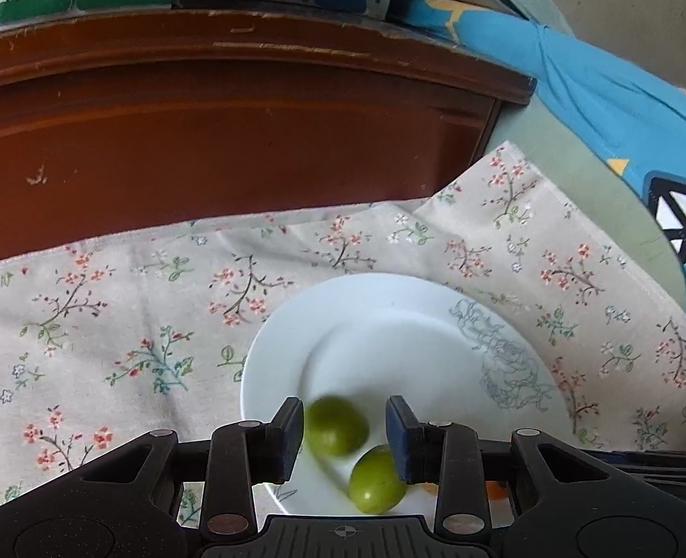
Q: camera distance: the spot at pixel (485, 420) less than the spot at pixel (69, 359)? Answer in JSON.
A: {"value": false}
Q: What's the z-distance of the spot at pixel (583, 236) from the camera? Report lengths in cm. Answer in JSON.
A: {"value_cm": 28.7}
Q: Depth estimate for the spot at pixel (651, 231), please. Report lengths in cm. Answer in JSON.
A: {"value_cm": 24.6}
Q: Depth reading at the spot at pixel (458, 330)? Report lengths in cm. Answer in JSON.
A: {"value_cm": 27.4}
Q: Distance of the spot at pixel (500, 276) from the lens? Report lengths in cm. Answer in JSON.
A: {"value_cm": 34.8}
Q: From where this photo was taken, how far away is the spot at pixel (484, 362)? Report lengths in cm. Answer in JSON.
A: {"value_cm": 26.0}
Q: How distant is the spot at pixel (458, 330) from the spot at pixel (651, 231)? Report lengths in cm. Answer in JSON.
A: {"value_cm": 18.0}
